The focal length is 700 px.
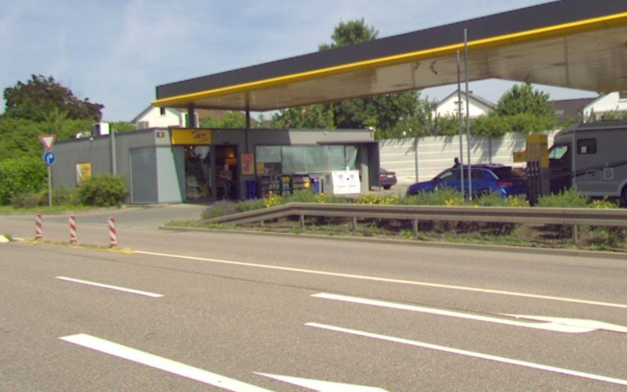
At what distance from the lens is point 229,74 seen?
2943 cm

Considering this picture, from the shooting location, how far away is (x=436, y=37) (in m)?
21.3

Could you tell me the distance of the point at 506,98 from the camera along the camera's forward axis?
5677 centimetres

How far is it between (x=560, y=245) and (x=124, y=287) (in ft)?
25.9

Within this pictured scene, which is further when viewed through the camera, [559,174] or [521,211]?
[559,174]

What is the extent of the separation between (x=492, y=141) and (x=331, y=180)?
477 inches

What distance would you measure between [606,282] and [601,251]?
3.05 m

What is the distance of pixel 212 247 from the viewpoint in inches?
678

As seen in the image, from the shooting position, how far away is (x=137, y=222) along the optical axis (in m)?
28.3

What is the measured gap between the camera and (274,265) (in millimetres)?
12946

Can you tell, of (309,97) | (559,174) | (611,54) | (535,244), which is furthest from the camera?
(309,97)

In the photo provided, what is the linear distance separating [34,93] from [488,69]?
220ft

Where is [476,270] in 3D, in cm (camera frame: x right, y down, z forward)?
(266, 118, 1118)

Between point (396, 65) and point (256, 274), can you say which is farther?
point (396, 65)

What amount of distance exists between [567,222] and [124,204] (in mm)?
26144

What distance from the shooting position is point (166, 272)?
495 inches

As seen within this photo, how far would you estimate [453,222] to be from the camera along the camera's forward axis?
1488cm

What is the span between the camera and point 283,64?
1059 inches

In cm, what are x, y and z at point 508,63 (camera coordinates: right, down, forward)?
(658, -433, 2291)

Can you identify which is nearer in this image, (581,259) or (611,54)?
(581,259)

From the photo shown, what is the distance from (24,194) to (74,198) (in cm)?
625

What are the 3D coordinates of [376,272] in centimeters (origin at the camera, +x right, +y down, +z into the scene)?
(105, 121, 1143)

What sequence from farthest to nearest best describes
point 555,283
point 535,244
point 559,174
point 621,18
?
point 559,174 > point 621,18 > point 535,244 > point 555,283
